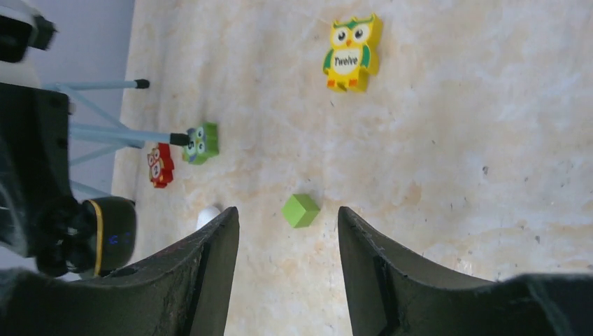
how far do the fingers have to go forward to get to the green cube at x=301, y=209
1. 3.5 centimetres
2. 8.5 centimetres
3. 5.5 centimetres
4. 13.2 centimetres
2
